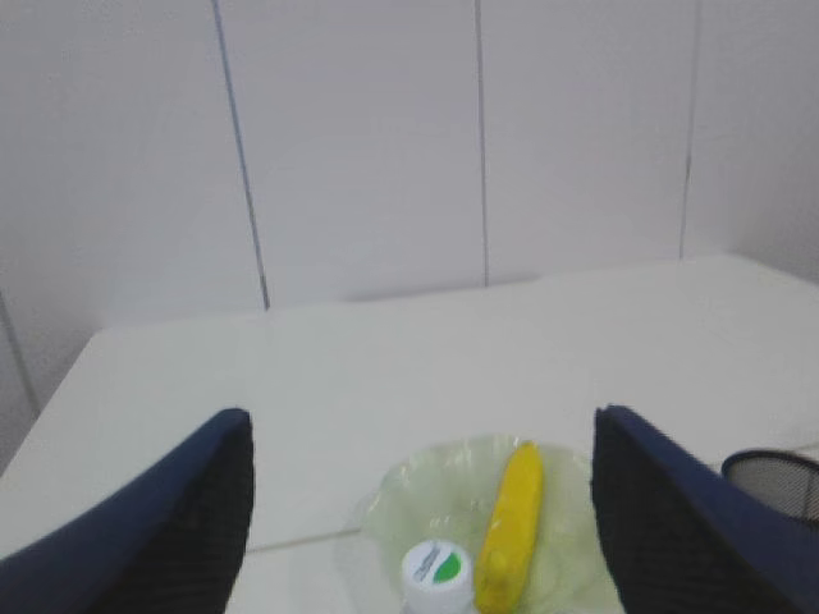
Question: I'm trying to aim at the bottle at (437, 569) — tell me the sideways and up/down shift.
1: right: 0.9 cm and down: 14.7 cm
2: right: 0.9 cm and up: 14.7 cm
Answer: 1

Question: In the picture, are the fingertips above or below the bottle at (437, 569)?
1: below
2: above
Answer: 2

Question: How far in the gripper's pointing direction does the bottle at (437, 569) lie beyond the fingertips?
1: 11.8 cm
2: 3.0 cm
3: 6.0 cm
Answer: 1

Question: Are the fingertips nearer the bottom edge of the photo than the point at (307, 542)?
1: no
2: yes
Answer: 1

